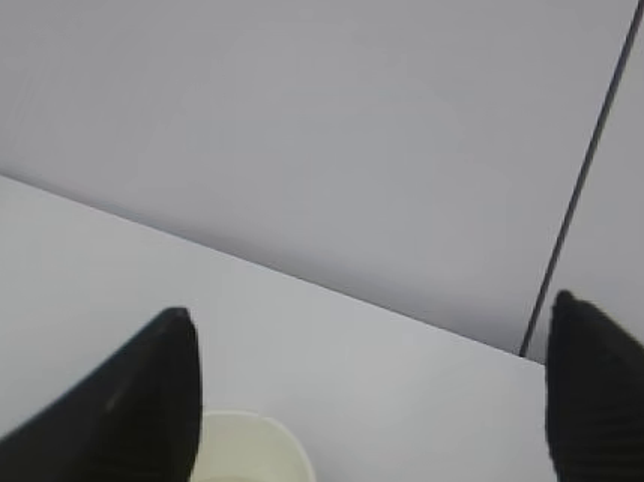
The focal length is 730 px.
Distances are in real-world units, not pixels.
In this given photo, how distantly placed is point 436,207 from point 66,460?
1.153 ft

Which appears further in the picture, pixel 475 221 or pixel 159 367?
pixel 475 221

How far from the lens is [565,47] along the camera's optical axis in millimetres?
329

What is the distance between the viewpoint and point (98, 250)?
1.634ft

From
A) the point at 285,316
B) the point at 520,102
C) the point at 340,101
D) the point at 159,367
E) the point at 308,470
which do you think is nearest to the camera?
the point at 159,367

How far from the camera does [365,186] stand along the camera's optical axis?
42.7 centimetres

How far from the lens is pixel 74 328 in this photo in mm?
448

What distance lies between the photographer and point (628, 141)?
34.6cm

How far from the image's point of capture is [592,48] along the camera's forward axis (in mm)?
324

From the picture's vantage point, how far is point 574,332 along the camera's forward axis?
0.11 meters

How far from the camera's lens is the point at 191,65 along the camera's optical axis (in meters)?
0.42

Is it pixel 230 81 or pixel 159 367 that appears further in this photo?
pixel 230 81

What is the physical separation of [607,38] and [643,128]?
50mm

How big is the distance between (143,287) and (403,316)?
0.535ft

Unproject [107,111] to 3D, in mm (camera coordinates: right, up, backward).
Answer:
(-135, 82, -476)

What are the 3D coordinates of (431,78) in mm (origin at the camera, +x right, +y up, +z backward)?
(55, 82, -367)

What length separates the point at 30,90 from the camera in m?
0.49

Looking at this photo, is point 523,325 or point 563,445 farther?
point 523,325

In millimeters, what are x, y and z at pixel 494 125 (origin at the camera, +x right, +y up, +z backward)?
(88, 59, -368)

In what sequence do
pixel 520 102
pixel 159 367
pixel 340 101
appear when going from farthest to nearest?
pixel 340 101
pixel 520 102
pixel 159 367

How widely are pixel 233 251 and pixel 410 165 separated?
0.16 m

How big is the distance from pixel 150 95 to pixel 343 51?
13.6cm
